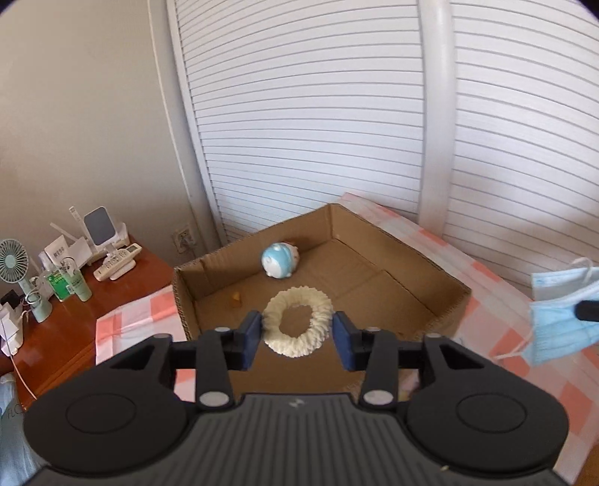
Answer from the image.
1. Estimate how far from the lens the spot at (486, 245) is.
41.0 cm
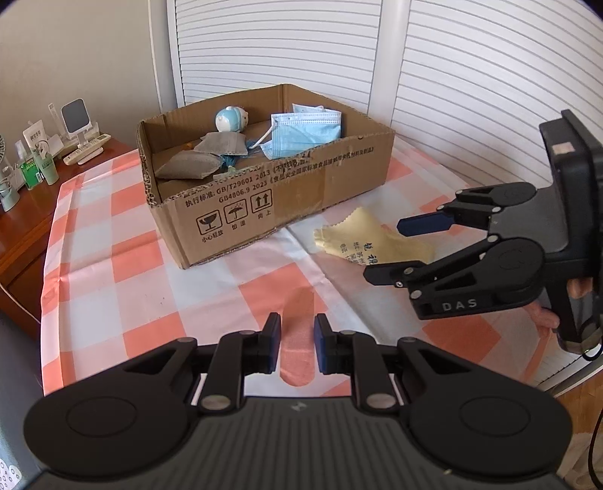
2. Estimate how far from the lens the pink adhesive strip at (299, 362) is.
13.9 cm
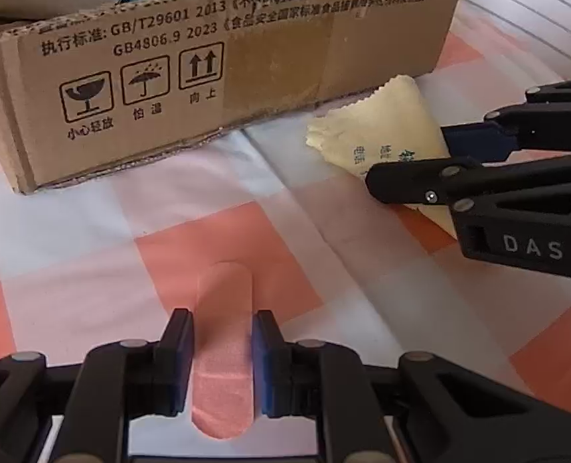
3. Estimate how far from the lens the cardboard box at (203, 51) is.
18.7 cm
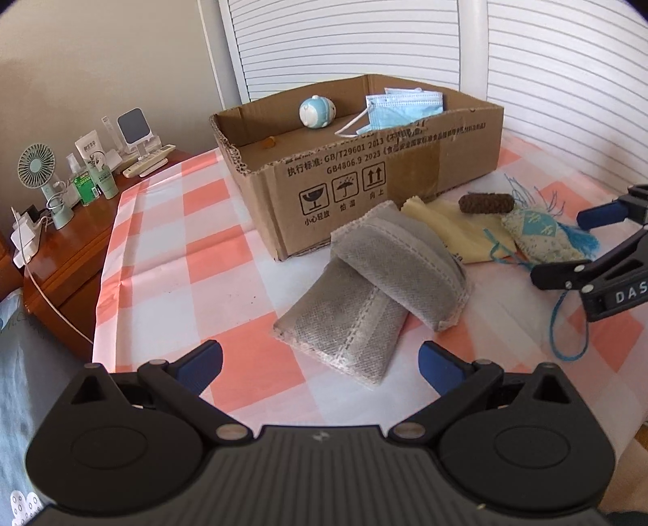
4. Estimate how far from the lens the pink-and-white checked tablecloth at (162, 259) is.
24.9 cm
